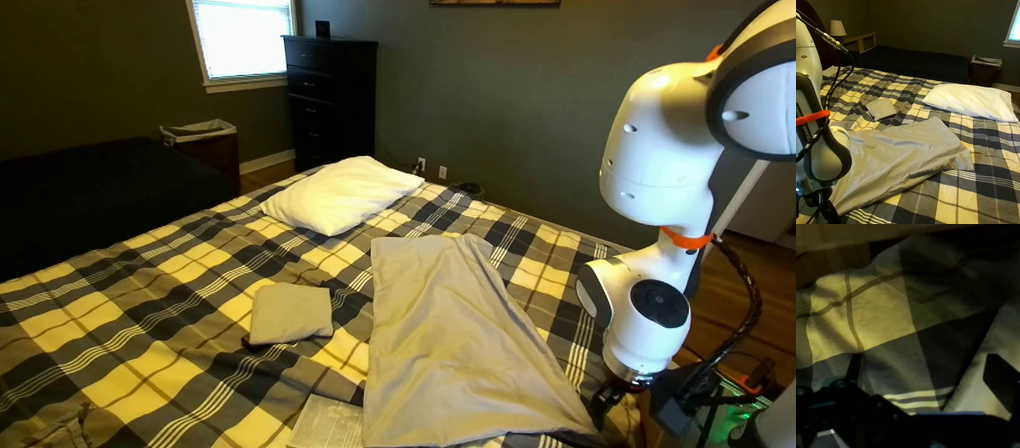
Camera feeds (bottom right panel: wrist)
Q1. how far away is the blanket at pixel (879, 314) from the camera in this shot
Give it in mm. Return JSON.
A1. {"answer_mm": 247}

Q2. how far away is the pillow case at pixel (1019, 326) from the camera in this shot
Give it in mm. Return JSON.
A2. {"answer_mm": 204}

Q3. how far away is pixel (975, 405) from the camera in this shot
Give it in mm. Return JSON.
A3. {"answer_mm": 226}

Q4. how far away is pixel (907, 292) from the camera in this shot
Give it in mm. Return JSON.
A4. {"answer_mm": 241}

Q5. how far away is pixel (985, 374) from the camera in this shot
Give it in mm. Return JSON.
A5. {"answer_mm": 168}

